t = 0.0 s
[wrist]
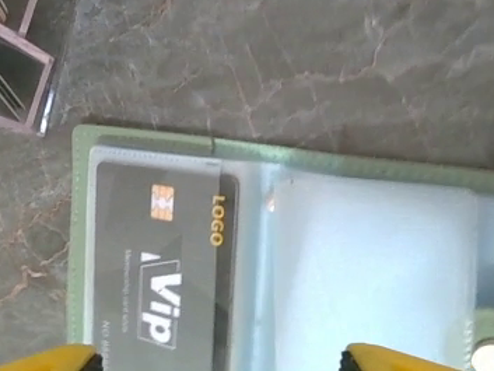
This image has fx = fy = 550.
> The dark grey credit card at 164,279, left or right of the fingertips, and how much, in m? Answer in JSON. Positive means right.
{"right_m": -0.018}
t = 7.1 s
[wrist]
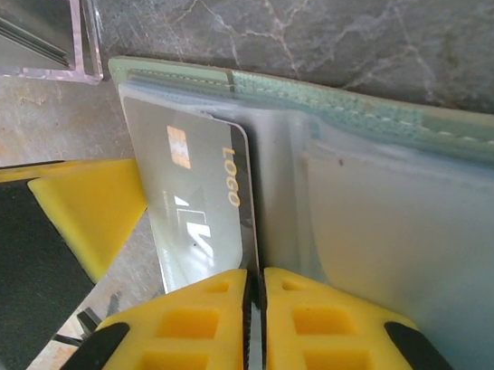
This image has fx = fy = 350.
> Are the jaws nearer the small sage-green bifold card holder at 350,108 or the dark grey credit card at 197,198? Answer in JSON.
{"answer": "dark grey credit card"}
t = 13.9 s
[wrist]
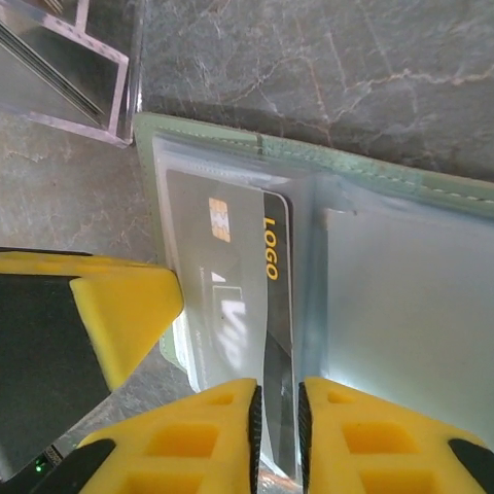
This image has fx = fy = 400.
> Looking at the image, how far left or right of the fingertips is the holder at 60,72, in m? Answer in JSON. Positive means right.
{"right_m": -0.069}
